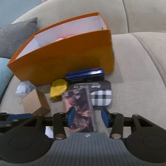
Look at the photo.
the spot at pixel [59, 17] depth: 375 mm
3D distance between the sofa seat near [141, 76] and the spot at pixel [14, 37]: 592 mm
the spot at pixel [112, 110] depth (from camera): 173 mm
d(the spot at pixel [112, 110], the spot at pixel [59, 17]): 456 mm
